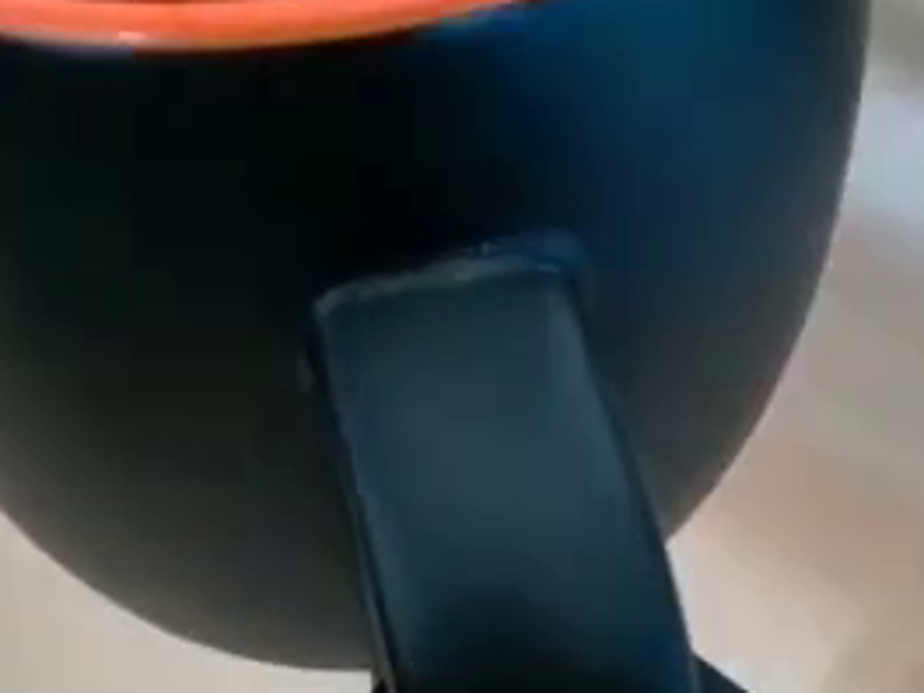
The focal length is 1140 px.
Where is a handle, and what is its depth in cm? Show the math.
Pixel: (533, 659)
Edge pixels: (376, 645), (670, 579)
Span in the image = sqrt((670 - 376)^2 + (645 - 579)^2) = 301 px
True span: about 1.9 cm
Distance = focal length * true span / span in the image = 1140 * 1.9 / 301 = 7.2 cm
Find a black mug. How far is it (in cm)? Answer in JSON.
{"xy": [323, 169], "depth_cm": 7.3}
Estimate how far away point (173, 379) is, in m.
0.086
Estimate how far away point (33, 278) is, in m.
0.083
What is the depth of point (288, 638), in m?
0.110
